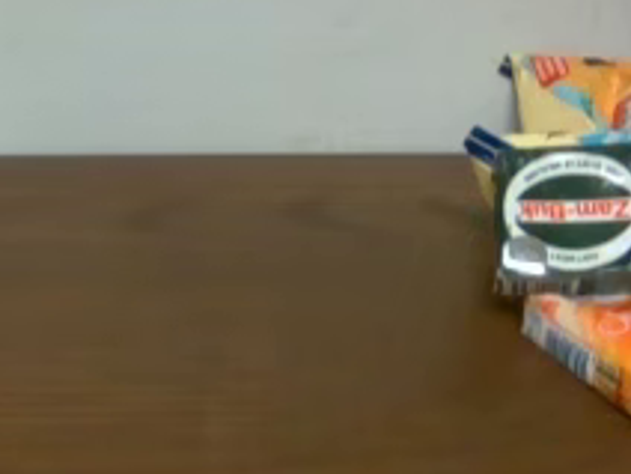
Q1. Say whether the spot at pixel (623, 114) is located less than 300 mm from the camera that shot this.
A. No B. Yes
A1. A

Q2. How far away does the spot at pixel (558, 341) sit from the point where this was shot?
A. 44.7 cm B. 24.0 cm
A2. A

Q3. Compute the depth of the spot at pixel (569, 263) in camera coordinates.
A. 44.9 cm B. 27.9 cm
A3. A

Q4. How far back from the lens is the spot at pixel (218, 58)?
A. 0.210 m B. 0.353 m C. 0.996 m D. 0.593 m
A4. D

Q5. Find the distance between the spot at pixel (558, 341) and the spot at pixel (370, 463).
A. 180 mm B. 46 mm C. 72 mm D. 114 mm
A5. D

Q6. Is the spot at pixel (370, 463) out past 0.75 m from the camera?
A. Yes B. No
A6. B

